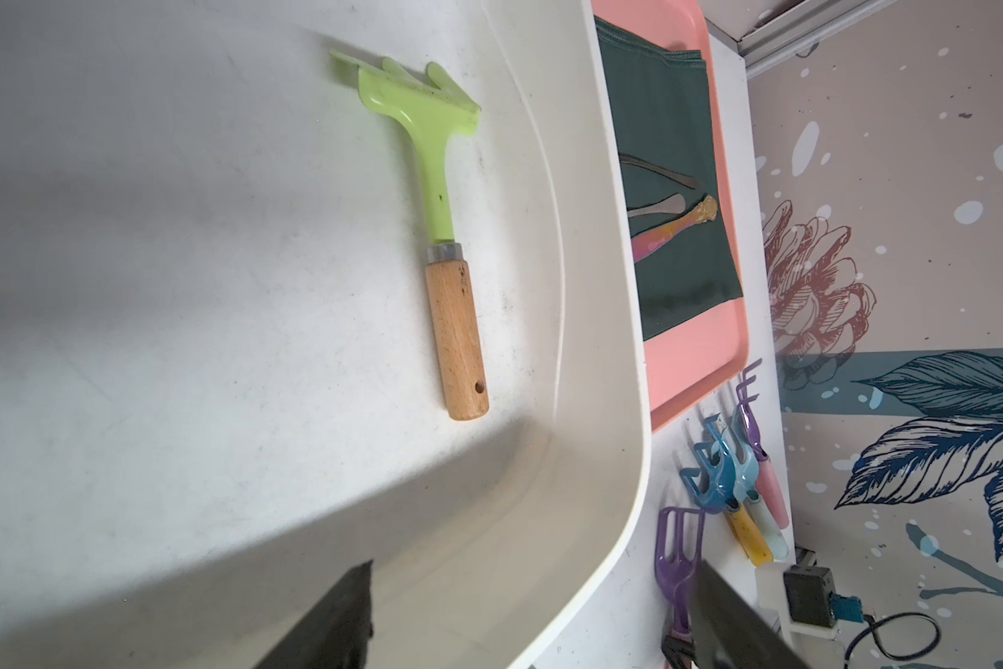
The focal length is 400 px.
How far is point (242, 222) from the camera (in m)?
0.168
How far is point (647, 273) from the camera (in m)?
0.360
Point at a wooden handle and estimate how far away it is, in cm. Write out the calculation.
Position in the image: (448, 273)
Edge pixels: (436, 343), (478, 336)
Apparent span = sqrt((478 - 436)^2 + (343 - 336)^2) = 43 px
Actual span ≈ 2.2 cm
Depth = focal length * actual span / apparent span = 400 * 2.2 / 43 = 20.5 cm
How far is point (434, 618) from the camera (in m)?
0.180
